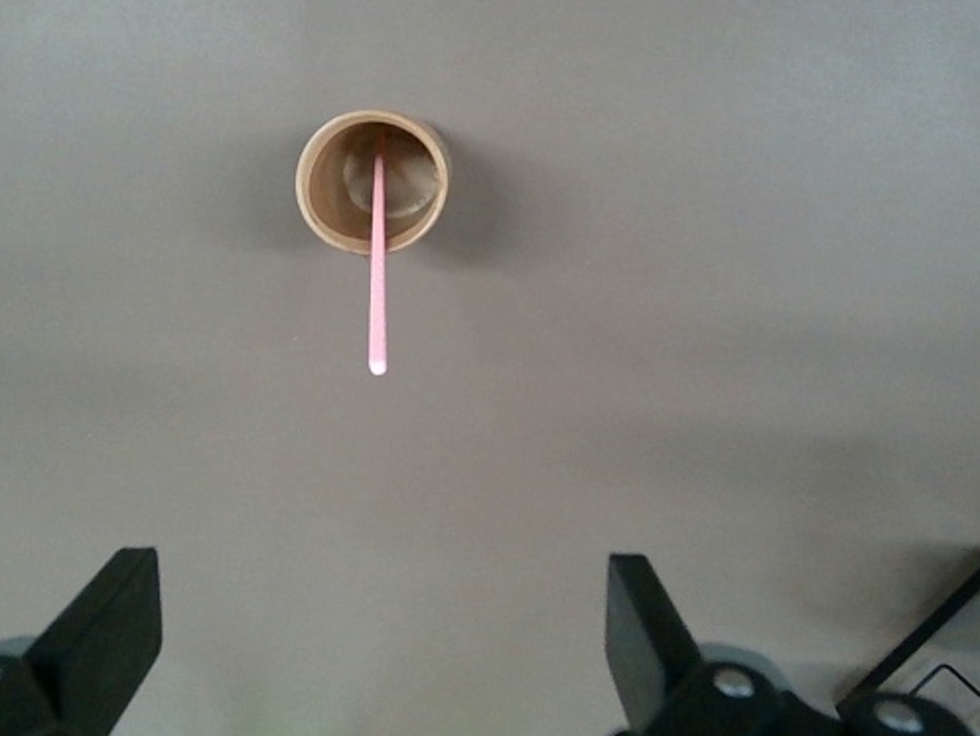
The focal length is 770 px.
The gap between the jaw tips and the chopstick at (x=377, y=265) is about 26.6 cm.
